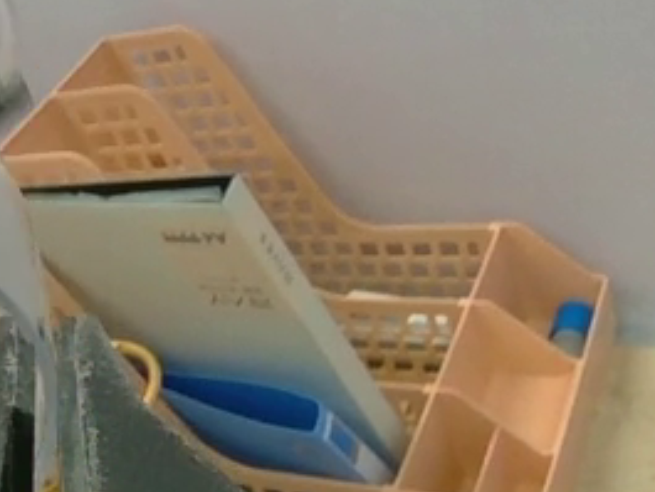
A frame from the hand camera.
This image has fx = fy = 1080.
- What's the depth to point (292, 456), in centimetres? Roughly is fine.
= 63
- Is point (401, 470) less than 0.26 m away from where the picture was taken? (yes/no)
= no
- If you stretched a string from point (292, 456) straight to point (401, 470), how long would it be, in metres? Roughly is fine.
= 0.06
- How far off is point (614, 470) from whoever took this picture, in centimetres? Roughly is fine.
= 72
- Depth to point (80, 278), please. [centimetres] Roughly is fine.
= 60
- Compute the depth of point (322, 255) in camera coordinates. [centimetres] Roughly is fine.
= 85
